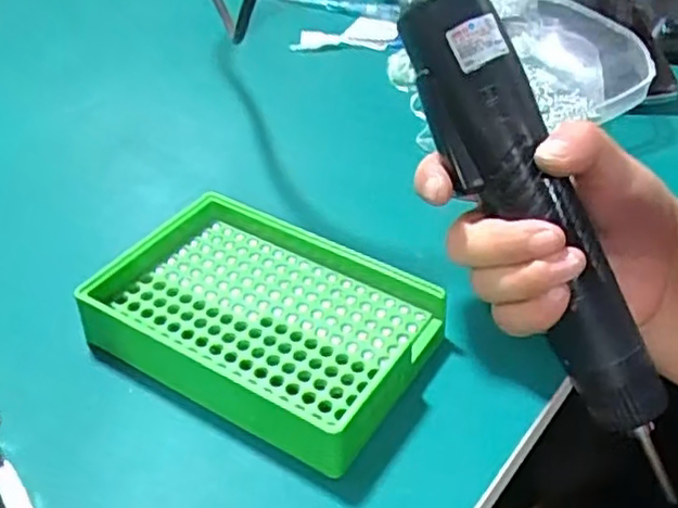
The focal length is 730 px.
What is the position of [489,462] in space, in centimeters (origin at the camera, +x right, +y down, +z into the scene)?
(6.0, 8.3, 28.8)

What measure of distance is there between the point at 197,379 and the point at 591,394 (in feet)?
0.54

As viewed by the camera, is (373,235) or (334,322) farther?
(373,235)

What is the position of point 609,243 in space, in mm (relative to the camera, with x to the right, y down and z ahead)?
(118, -5, 311)

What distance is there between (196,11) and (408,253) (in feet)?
1.02

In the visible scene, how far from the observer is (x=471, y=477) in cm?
28.4

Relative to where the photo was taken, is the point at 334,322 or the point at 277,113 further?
the point at 277,113

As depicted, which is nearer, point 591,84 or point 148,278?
point 148,278

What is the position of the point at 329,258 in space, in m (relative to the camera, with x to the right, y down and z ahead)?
(-0.004, 0.002, 0.356)

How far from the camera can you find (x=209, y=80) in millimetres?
525

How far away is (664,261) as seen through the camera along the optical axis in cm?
31.8

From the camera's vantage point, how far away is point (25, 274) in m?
0.43

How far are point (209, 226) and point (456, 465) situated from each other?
0.17 meters

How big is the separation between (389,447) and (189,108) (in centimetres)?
29.3

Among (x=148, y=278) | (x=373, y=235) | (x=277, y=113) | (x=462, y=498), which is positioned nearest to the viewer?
(x=462, y=498)

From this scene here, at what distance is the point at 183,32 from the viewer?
55.9cm

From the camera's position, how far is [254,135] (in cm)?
47.9

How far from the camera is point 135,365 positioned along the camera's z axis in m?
0.33

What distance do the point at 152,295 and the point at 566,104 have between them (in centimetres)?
29.8

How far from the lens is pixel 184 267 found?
0.35 meters

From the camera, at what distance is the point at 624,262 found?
1.038 feet

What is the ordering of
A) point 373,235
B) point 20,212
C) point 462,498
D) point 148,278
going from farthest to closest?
point 20,212 → point 373,235 → point 148,278 → point 462,498

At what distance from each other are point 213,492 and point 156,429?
40mm
